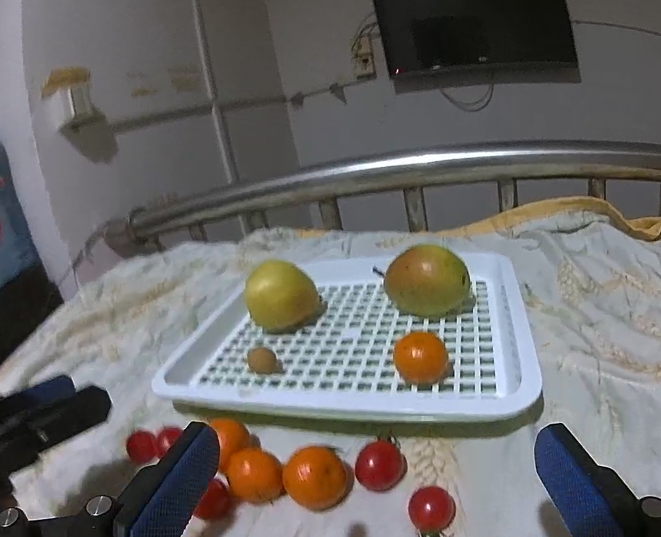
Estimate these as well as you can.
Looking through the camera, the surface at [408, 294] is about 33.8 centimetres away.
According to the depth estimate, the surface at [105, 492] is 22.6 centimetres from the camera.
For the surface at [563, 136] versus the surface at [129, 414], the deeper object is the surface at [563, 136].
